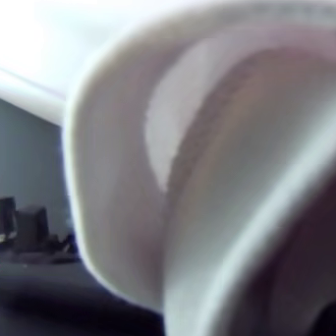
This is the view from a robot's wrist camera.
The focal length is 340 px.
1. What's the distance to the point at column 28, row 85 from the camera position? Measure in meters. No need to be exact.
1.15
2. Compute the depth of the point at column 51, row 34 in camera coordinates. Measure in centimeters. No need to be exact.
72
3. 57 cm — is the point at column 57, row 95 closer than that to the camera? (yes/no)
no
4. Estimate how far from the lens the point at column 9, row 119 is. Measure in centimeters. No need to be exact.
157
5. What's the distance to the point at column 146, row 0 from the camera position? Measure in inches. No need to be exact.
20
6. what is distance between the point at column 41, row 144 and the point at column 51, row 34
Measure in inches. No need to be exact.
39
